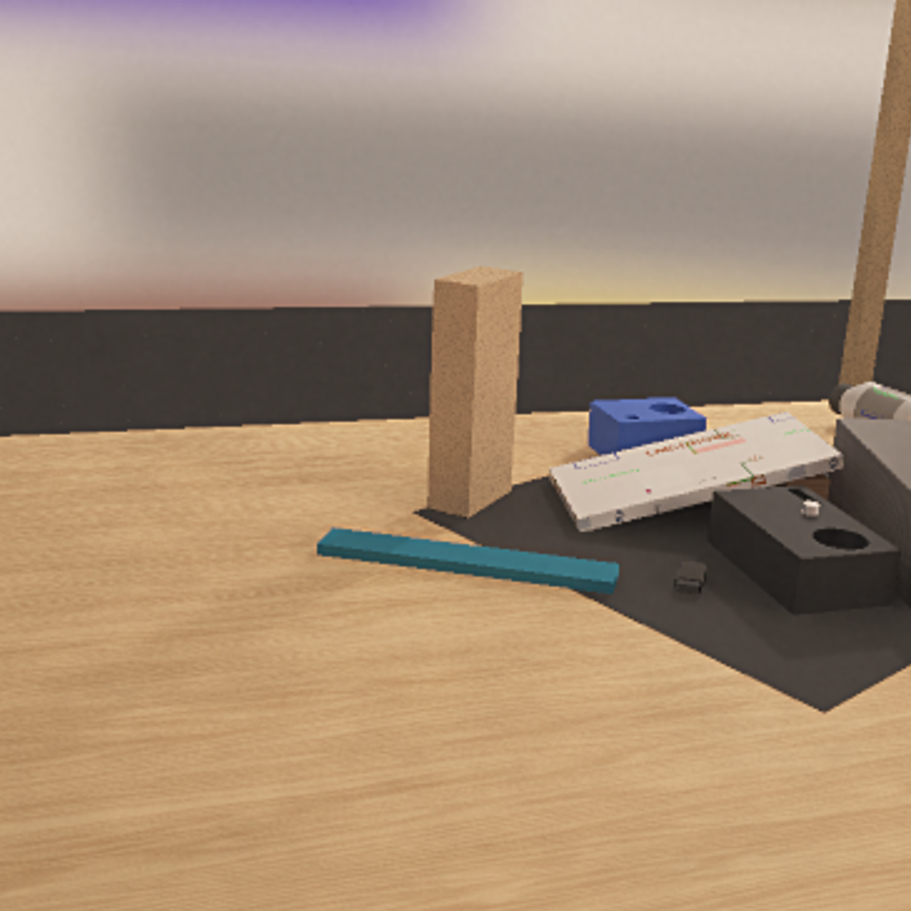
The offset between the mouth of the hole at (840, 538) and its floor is 1.2 centimetres.
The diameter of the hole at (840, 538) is 3.6 centimetres.
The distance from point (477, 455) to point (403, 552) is 11.2 centimetres.
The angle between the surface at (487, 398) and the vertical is 0°.
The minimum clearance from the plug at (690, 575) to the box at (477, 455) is 16.5 centimetres.
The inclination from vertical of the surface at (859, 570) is 0°.
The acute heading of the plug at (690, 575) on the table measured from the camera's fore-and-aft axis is 16°.
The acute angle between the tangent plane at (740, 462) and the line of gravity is 76°.
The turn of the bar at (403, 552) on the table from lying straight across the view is 14°.
